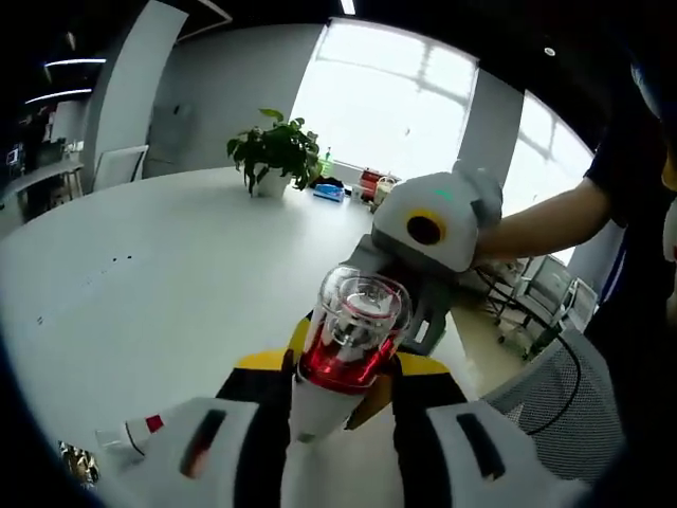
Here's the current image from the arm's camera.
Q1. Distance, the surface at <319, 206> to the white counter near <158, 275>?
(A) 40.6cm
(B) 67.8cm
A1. (B) 67.8cm

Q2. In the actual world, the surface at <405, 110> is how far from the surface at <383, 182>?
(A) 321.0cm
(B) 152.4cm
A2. (B) 152.4cm

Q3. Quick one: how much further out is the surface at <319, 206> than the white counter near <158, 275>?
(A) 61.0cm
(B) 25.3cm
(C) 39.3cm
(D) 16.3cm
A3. (A) 61.0cm

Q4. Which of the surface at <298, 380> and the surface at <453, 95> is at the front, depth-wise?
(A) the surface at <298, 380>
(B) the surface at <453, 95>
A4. (A) the surface at <298, 380>

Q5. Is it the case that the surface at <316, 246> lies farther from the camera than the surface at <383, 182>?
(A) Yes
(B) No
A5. (B) No

